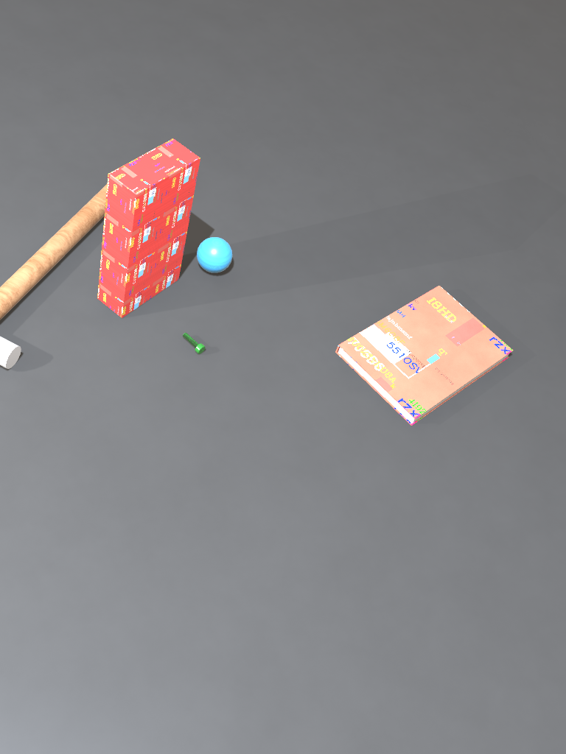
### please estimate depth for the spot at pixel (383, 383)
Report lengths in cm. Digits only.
106.4

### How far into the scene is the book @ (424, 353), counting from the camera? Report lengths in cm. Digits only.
110.6

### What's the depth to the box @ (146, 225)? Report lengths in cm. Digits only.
97.2

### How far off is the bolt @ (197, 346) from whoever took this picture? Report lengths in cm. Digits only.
104.4

